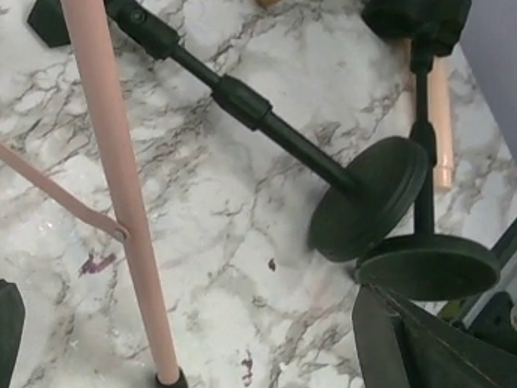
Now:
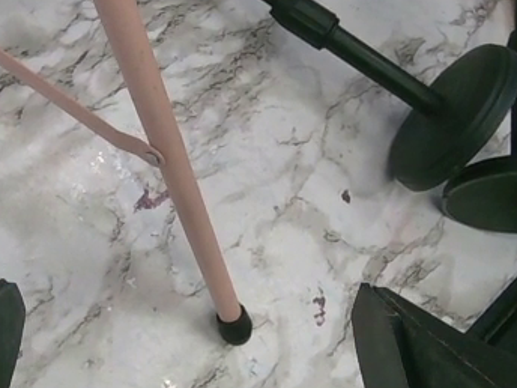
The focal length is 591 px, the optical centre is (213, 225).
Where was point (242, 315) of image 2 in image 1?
[180, 376]
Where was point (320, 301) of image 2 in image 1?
[248, 363]
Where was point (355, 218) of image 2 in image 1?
[279, 285]
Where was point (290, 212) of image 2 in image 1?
[222, 279]
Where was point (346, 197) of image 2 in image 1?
[272, 266]
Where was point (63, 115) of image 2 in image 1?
[17, 179]
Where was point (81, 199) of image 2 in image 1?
[29, 262]
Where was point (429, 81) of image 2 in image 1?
[344, 162]
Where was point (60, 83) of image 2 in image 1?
[14, 149]
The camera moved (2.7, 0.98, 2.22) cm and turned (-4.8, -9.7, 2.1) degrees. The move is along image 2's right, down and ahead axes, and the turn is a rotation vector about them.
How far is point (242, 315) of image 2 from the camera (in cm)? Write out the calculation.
Match in image 1: (180, 376)
Lens distortion: small
Without the rotation = (180, 376) rotated by (4.8, 9.7, -2.1) degrees = (285, 324)
Disparity in x = 285 − 242 = 43 px
Pixels from centre = 285 − 213 = 72 px
Depth = (focal length × move right − pixels from centre × move ahead) ÷ disparity = (591 × 2.7 − 72 × 2.22) ÷ 43 = (1595.7 − 159.84) ÷ 43 = 1435.86 ÷ 43 = 33.4 cm
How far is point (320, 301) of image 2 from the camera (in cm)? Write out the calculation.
Match in image 1: (248, 363)
Lens distortion: small
Without the rotation = (248, 363) rotated by (4.8, 9.7, -2.1) degrees = (353, 311)
Disparity in x = 353 − 320 = 33 px
Pixels from centre = 353 − 213 = 140 px
Depth = (focal length × move right − pixels from centre × move ahead) ÷ disparity = (591 × 2.7 − 140 × 2.22) ÷ 33 = (1595.7 − 310.8) ÷ 33 = 1284.9 ÷ 33 = 38.9 cm
